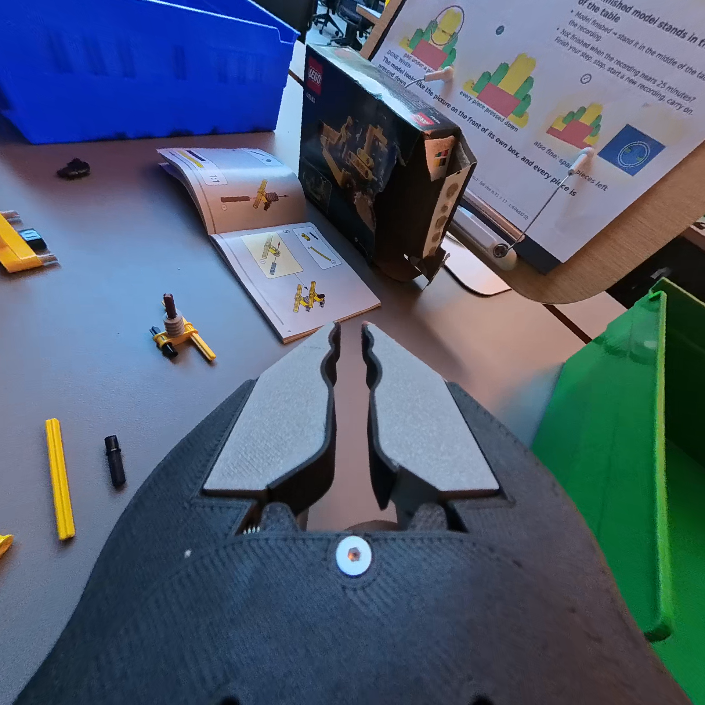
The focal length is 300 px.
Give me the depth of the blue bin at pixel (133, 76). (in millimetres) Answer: 259
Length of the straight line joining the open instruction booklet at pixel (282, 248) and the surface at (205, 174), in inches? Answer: 3.2
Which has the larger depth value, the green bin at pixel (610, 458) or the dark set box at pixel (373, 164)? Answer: dark set box
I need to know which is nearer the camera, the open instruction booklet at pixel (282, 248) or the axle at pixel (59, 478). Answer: axle
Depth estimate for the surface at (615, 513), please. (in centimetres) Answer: 11.2
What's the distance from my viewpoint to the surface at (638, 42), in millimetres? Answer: 211
